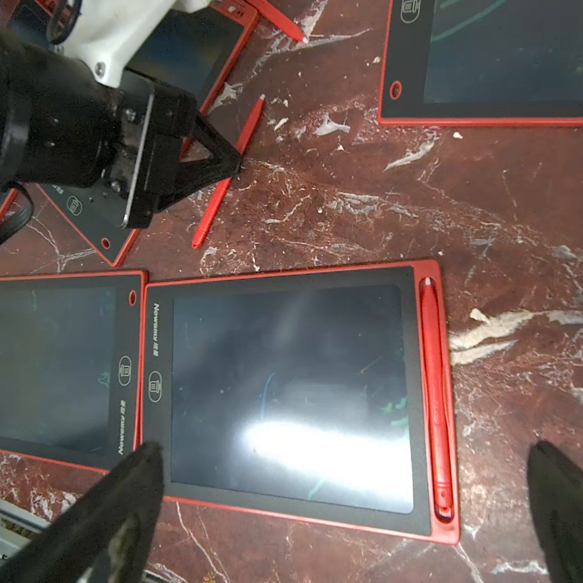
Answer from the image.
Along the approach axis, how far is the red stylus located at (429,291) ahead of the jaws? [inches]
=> The red stylus located at (429,291) is 4.7in ahead.
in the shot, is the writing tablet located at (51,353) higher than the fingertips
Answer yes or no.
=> Yes.
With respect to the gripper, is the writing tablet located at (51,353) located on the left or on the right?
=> Left for the writing tablet located at (51,353).
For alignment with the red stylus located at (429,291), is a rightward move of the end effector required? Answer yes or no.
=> Yes.
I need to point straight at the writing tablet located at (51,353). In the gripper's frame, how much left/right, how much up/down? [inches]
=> Shift 9.9in left and 4.9in down.
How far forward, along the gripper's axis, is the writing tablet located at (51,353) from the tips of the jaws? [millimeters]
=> Roughly 180mm.
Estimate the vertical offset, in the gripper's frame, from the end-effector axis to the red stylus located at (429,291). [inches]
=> Move the gripper 1.1in down.
